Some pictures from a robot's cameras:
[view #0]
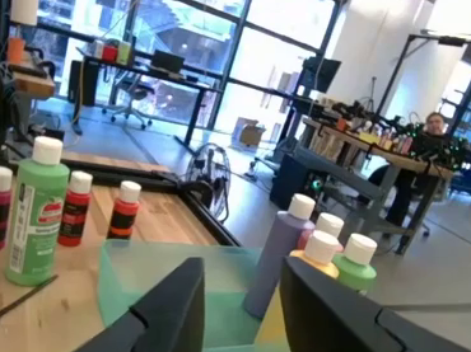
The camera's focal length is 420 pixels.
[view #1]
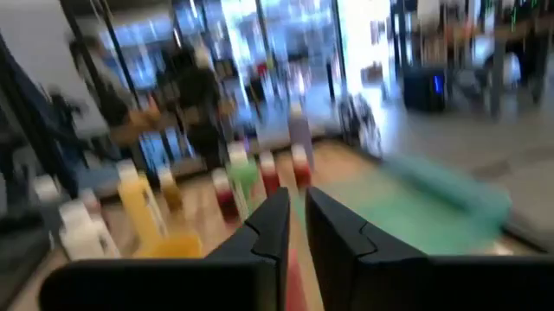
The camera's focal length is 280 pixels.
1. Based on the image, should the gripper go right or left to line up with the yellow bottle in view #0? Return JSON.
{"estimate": "right"}
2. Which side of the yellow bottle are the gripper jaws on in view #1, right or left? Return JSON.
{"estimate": "right"}
